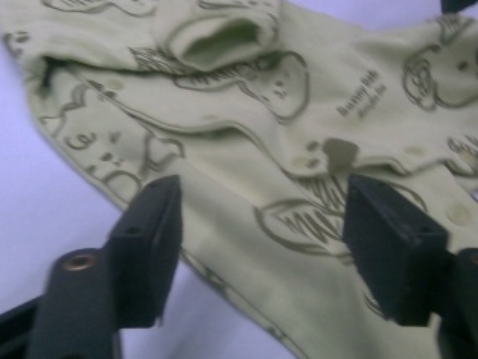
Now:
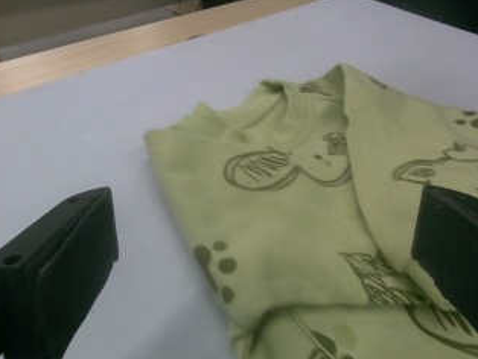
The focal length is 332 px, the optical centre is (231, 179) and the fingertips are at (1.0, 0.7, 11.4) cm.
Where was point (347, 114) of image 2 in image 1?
out of view
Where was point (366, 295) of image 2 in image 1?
[135, 63]
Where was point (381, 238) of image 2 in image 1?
[158, 36]
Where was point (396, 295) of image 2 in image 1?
[160, 65]
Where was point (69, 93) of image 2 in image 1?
out of view
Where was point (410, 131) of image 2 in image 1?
out of view
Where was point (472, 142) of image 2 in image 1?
out of view
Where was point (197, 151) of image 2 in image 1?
out of view
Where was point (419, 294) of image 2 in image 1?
[182, 69]
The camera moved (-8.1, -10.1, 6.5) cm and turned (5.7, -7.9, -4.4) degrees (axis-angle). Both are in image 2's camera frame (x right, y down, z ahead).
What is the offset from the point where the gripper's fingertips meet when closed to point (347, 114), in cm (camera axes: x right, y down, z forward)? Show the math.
Match in image 1: out of view, so can't triangulate
Estimated depth ≈ 22.2 cm
Right of the camera = (x - centre x) × depth / focal length = (347 - 231) × 22.2 / 332 = 7.8 cm
Down from the camera = (y - centre y) × depth / focal length = (114 - 179) × 22.2 / 332 = -4.3 cm
Offset = (right, down, depth) - fingertips = (7.8, -4.3, 22.2) - (1.0, 0.7, 11.4) = (6.8, -5.0, 10.8) cm
Would the fingertips close on that exact spot? no
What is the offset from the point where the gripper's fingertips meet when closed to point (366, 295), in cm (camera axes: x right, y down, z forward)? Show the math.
Match in image 1: (135, 63)
Lens distortion: small
Without the rotation = (135, 63) rotated by (-5.7, 7.9, 4.4) degrees = (192, 97)
Shift in y = 97 - 295 = -198 px
Pixels from centre = 97 - 179 = -82 px
Depth = (focal length × move down - pixels from centre × move ahead) / shift = (332 × (-10.1) - (-82) × 6.5) / (-198) = (-3353.2 - (-533)) / (-198) = -2820.2 / (-198) = 14.2 cm
Right of the camera = (x - centre x) × depth / focal length = (366 - 231) × 14.2 / 332 = 5.8 cm
Down from the camera = (y - centre y) × depth / focal length = (295 - 179) × 14.2 / 332 = 5.0 cm
Offset = (right, down, depth) - fingertips = (5.8, 5.0, 14.2) - (1.0, 0.7, 11.4) = (4.8, 4.3, 2.8) cm
Would the fingertips close on that exact spot? no
